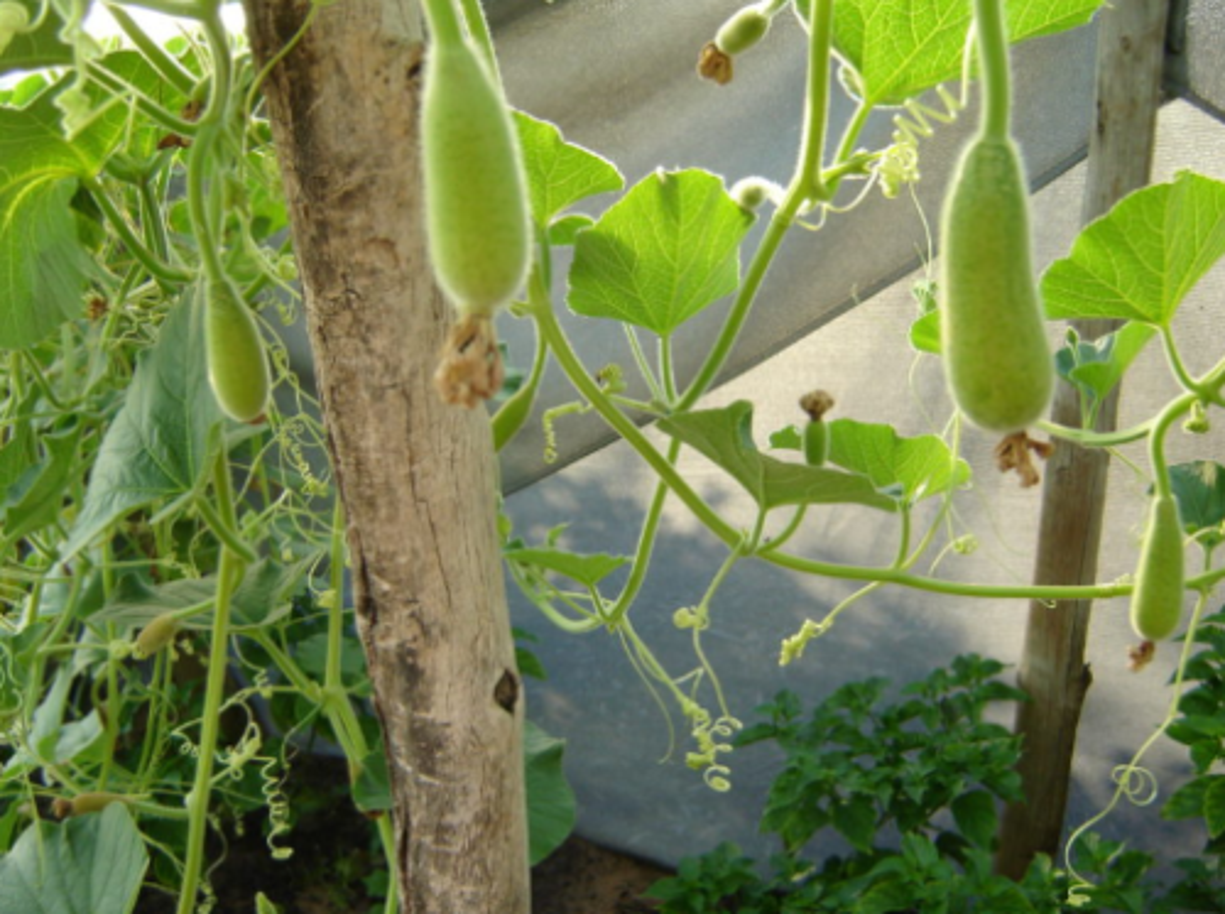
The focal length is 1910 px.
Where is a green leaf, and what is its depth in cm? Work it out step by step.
Location: (155, 430)
Edge pixels: (64, 559), (199, 307)
Apparent size = √((199 - 64)² + (559 - 307)²) = 286 px
Physical size ≈ 14.8 cm
Distance = focal length · physical size / apparent size = 1910 · 14.8 / 286 = 98.8 cm
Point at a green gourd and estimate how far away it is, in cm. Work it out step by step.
Location: (993, 292)
Edge pixels: (981, 135), (1003, 432)
Apparent size = √((1003 - 981)² + (432 - 135)²) = 298 px
Physical size ≈ 8.9 cm
Distance = focal length · physical size / apparent size = 1910 · 8.9 / 298 = 57.0 cm
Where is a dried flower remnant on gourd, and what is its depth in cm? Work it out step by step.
Location: (469, 363)
Edge pixels: (461, 405), (478, 314)
Apparent size = √((478 - 461)² + (405 - 314)²) = 93 px
Physical size ≈ 3.0 cm
Distance = focal length · physical size / apparent size = 1910 · 3.0 / 93 = 61.6 cm
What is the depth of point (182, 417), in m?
0.997
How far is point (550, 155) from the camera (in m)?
0.940
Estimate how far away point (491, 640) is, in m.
0.946
